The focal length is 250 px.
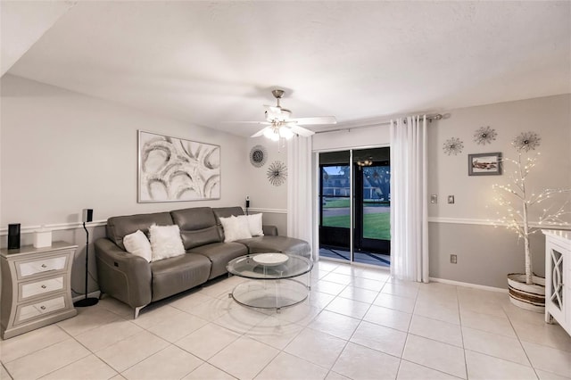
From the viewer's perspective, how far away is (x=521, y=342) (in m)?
2.18

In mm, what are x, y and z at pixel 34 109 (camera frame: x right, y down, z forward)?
(-2722, -875, 2699)

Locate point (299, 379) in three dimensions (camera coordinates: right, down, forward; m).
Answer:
(0.10, 1.34, 1.76)

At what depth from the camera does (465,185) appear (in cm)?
347

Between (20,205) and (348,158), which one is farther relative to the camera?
(348,158)

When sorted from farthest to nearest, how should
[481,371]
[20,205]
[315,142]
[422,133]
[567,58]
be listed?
1. [315,142]
2. [422,133]
3. [20,205]
4. [567,58]
5. [481,371]

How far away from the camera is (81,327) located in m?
2.42

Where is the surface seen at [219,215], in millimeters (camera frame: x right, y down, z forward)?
(-1183, 459, 4492)

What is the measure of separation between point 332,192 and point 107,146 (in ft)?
12.6

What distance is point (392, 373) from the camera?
182 cm

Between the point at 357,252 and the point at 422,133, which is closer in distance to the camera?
the point at 422,133

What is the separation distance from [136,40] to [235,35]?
80cm

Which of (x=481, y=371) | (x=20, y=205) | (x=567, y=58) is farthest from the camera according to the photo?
(x=20, y=205)

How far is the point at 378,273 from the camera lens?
4.06 m

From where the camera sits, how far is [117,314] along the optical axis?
8.84 ft

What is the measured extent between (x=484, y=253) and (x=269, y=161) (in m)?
3.82

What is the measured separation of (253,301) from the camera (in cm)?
298

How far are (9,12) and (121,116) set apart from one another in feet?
7.25

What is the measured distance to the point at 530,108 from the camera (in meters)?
3.12

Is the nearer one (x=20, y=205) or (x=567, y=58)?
(x=567, y=58)

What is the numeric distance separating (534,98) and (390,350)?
3.47 m

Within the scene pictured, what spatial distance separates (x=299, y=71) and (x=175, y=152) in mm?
2592

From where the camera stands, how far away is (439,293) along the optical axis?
127 inches
